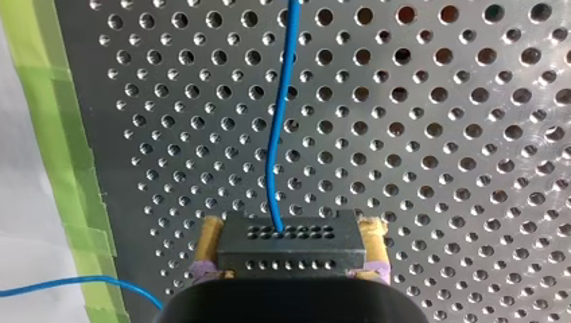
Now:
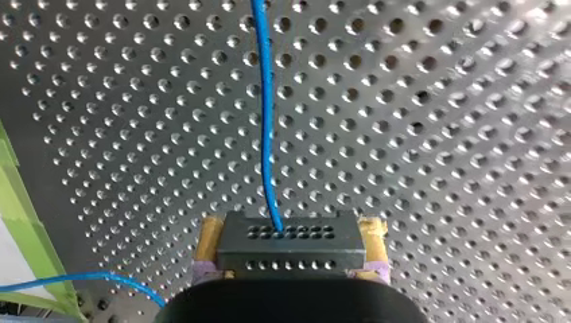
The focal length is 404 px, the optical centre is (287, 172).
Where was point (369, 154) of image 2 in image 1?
[511, 254]
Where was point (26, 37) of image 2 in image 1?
[155, 136]
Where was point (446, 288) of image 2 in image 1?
out of view
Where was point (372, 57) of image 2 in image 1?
[529, 163]
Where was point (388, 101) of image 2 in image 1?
[540, 204]
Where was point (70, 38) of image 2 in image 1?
[204, 139]
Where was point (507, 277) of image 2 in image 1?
out of view
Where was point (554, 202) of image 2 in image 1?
out of view
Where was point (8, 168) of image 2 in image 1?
[103, 258]
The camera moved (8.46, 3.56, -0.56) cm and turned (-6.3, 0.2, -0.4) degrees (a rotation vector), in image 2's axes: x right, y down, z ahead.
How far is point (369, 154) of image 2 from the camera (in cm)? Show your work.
Match in image 1: (511, 254)
Lens distortion: small
Without the rotation = (511, 254) rotated by (6.3, -0.2, 0.4) degrees = (505, 210)
Shift in x = 505 − 369 = 136 px
Pixels from centre = 505 − 287 = 218 px
Depth = (focal length × move right − pixels from centre × move ahead) ÷ shift = (404 × 8.46 − 218 × (-0.56)) ÷ 136 = (3417.84 − (-122.08)) ÷ 136 = 3539.92 ÷ 136 = 26.0 cm
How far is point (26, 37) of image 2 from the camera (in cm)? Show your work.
Match in image 1: (155, 136)
Lens distortion: small
Without the rotation = (155, 136) rotated by (6.3, -0.2, 0.4) degrees = (152, 90)
Shift in x = 152 − 26 = 126 px
Pixels from centre = 152 − 287 = -135 px
Depth = (focal length × move right − pixels from centre × move ahead) ÷ shift = (404 × 8.46 − (-135) × (-0.56)) ÷ 126 = (3417.84 − 75.6) ÷ 126 = 3342.24 ÷ 126 = 26.5 cm
